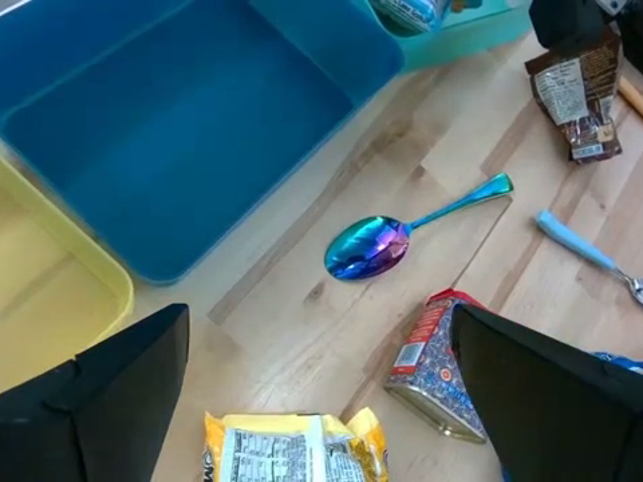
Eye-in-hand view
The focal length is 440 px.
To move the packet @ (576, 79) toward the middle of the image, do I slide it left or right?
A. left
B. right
A.
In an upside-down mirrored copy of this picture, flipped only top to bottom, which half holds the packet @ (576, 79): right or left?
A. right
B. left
A.
